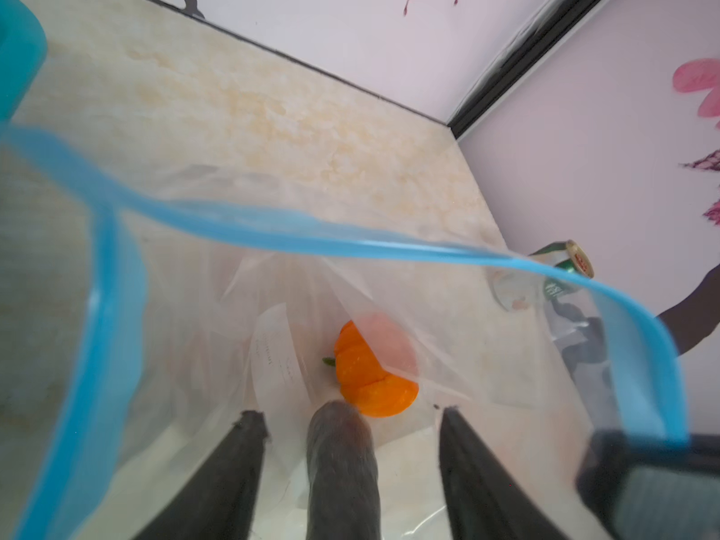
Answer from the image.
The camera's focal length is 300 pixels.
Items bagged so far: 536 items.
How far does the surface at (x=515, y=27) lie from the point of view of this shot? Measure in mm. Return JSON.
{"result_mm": 566}
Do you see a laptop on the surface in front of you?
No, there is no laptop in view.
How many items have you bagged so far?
I have bagged 536 items so far.
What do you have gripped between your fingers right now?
Nothing
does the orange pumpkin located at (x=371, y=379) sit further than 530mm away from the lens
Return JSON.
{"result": false}
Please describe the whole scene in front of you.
A clear plastic bag with a light blue rim is open in front of me, with a small orange pumpkin visible in it and my dark fingers pointing toward it. The bag is on a beige mottled surface next to pale walls. A can is lying on its side off to the right, and there is a pink decoration on the right wall.
